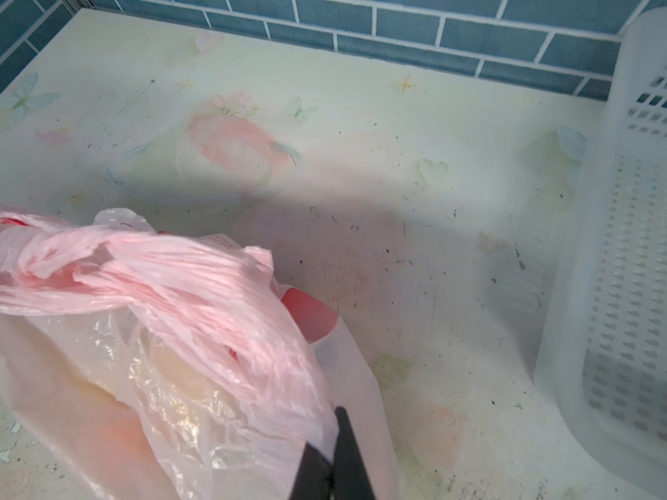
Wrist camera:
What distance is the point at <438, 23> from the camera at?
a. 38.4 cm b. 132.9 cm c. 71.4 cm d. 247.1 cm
a
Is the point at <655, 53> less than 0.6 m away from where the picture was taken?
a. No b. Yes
b
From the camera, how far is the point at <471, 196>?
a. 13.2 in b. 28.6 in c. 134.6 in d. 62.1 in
a
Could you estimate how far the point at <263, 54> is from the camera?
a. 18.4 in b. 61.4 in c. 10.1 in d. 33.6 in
a
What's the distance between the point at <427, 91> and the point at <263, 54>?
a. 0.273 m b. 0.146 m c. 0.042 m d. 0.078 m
a
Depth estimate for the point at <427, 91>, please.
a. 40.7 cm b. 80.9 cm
a
